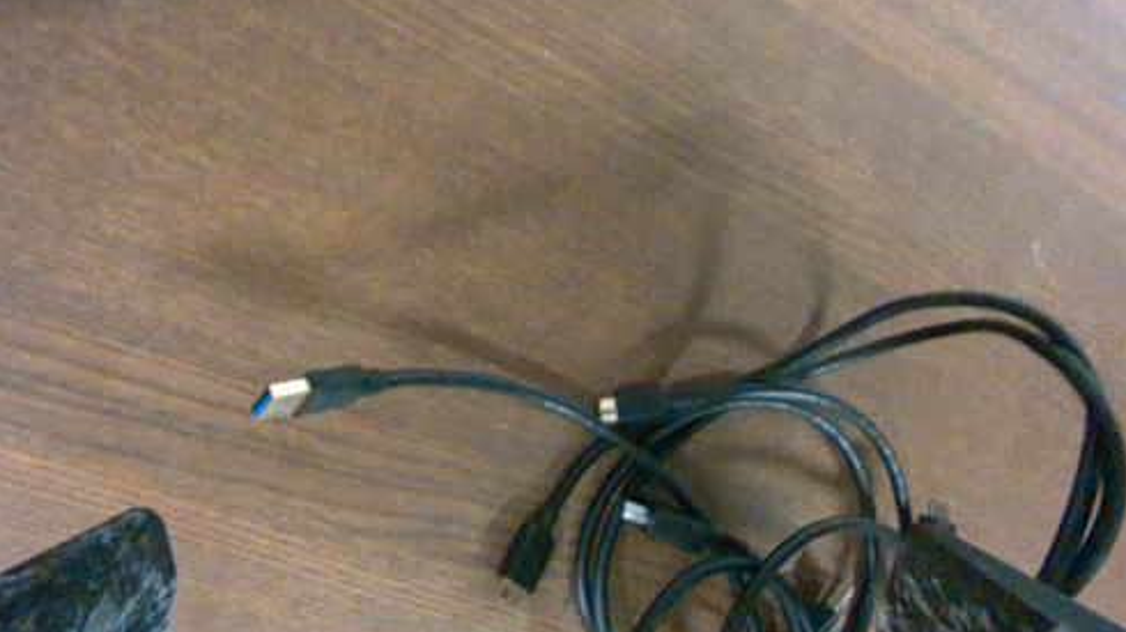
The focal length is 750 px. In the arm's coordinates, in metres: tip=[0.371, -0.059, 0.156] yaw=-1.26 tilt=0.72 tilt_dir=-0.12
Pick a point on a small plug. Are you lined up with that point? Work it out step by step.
Small plug: at (327, 389)
Going straight down, the gripper lands at: (369, 481)
Error right in the image ≈ -0.016 m
Error up in the image ≈ 0.029 m
Image right, in the arm's axes = (cos(yaw), sin(yaw)) = (cos(-1.26), sin(-1.26)) = (0.306, -0.952)
Image up, in the arm's axes = (-sin(yaw), cos(yaw)) = (0.952, 0.306)
Move = error right * image right + error up * image up = -0.016 * (0.306, -0.952) + 0.029 * (0.952, 0.306) = (0.023, 0.024) m
New position = tip + move = (0.371, -0.059) + (0.023, 0.024) = (0.394, -0.035) m
Length of the move = sqrt(0.023^2 + 0.024^2) = 0.033 m
Lined up (within 0.02 m)? 0.033 >= 0.02, so no
